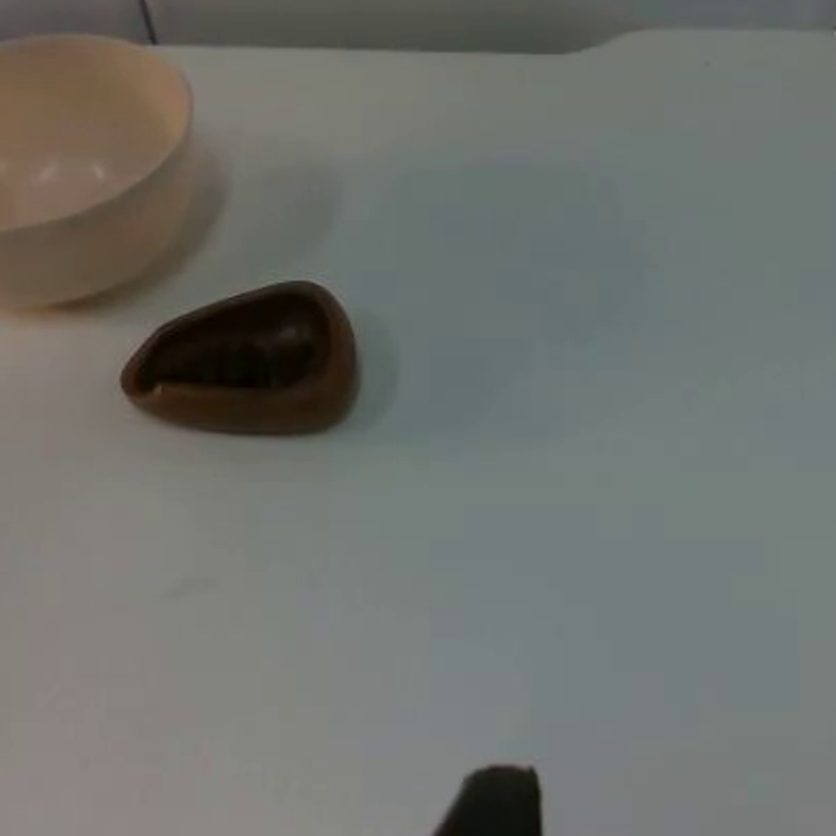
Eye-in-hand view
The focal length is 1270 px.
Q1. Should someone behind the camera, looking the same way, grab the beige bowl at (59, 168) with their right or left hand to avoid reaching across their body?
A1. left

Q2. Pulling the small brown teardrop-shaped cup at (258, 361) toward the side edge of the photo it's farthest from: right or left?
A2. right

